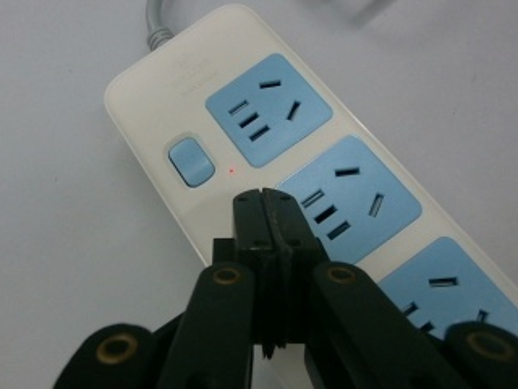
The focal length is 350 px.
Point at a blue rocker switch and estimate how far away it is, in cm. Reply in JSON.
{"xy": [190, 162], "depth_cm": 12.4}
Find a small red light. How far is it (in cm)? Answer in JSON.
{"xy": [230, 170], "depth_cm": 12.0}
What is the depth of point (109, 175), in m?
0.16
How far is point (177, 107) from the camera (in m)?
0.13
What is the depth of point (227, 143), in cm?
12.3
